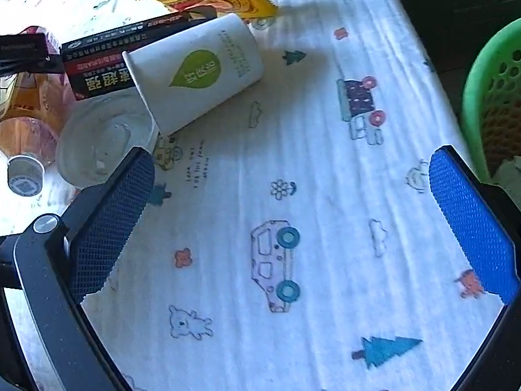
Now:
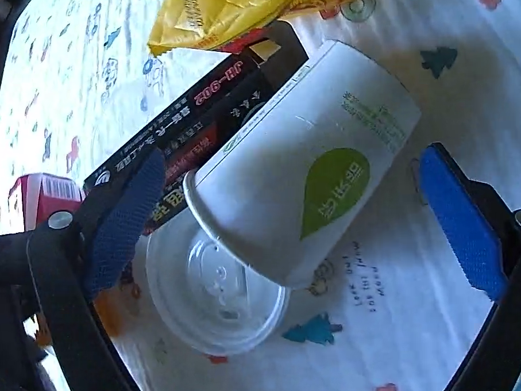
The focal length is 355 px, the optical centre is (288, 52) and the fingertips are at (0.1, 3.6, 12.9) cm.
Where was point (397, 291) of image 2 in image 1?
[215, 176]
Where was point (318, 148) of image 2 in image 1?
[198, 47]
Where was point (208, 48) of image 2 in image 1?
[167, 2]
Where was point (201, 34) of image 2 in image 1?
out of view
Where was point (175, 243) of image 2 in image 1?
[99, 114]
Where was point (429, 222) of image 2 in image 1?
[250, 138]
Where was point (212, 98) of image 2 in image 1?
[157, 25]
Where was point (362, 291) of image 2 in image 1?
[193, 172]
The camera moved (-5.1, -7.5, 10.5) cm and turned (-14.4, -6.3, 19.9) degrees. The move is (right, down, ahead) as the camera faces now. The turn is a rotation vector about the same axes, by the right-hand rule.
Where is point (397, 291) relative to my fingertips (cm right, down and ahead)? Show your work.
Match in image 1: (215, 176)
Lens distortion: too large to triangulate
Estimated depth: about 12.6 cm
Right of the camera: about 4.8 cm
Down from the camera: about 10.6 cm
From the fingertips = (right, down, depth) - fingertips = (4.8, 10.6, 12.6) - (0.1, 3.6, 12.9) = (4.7, 7.0, -0.3) cm
Between the fingers? no
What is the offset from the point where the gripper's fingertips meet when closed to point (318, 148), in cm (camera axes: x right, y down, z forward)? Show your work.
Match in image 1: (198, 47)
Lens distortion: small
With the camera's turn undone = (198, 47) rotated by (14.4, 6.3, -19.9) degrees = (225, -17)
Shift in y = -17 - 148 = -165 px
Pixels from centre = -17 - 52 = -69 px
Depth = (focal length * move down - pixels from centre * move ahead) / shift = (355 * (-7.5) - (-69) * 10.5) / (-165) = (-2662.5 - (-724.5)) / (-165) = -1938 / (-165) = 11.7 cm
Right of the camera = (x - centre x) * depth / focal length = (318 - 288) * 11.7 / 355 = 1.0 cm
Down from the camera = (y - centre y) * depth / focal length = (148 - 52) * 11.7 / 355 = 3.2 cm
From the fingertips = (right, down, depth) - fingertips = (1.0, 3.2, 11.7) - (0.1, 3.6, 12.9) = (0.9, -0.4, -1.2) cm
Between the fingers? yes
